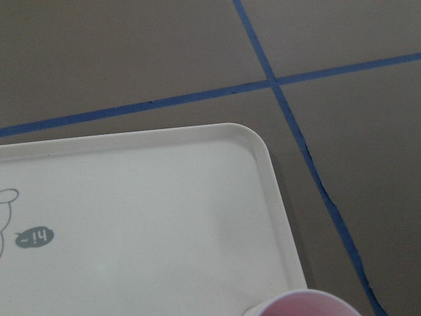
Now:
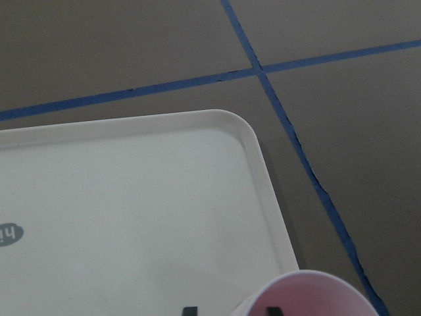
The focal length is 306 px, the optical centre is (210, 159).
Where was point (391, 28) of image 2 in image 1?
[409, 37]
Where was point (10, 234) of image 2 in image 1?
[42, 236]
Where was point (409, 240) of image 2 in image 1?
[415, 254]
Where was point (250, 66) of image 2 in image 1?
[264, 78]
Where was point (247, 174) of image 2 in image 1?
[258, 186]
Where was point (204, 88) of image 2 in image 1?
[219, 100]
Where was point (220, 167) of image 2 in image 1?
[232, 179]
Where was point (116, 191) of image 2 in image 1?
[135, 200]
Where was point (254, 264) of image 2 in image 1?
[262, 272]
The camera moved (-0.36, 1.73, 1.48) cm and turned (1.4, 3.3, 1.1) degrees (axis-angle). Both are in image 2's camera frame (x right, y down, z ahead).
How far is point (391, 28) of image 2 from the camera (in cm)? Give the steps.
Match in image 1: (409, 37)
Lens distortion: small
Without the rotation = (409, 37) rotated by (-1.4, -3.3, -1.1) degrees = (381, 46)
Shift in y = 46 - 28 = 18 px
Pixels from centre = 46 - 159 = -113 px
Depth = (focal length * move down - pixels from centre * move ahead) / shift = (306 * 1.73 - (-113) * 1.48) / 18 = (529.38 - (-167.24)) / 18 = 696.62 / 18 = 38.7 cm
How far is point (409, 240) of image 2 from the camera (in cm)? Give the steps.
Match in image 1: (415, 254)
Lens distortion: small
Without the rotation = (415, 254) rotated by (-1.4, -3.3, -1.1) degrees = (394, 255)
Shift in x = 394 - 409 = -15 px
Pixels from centre = 394 - 210 = 184 px
Depth = (focal length * move right - pixels from centre * move ahead) / shift = (306 * (-0.36) - 184 * 1.48) / (-15) = (-110.16 - 272.32) / (-15) = -382.48 / (-15) = 25.5 cm
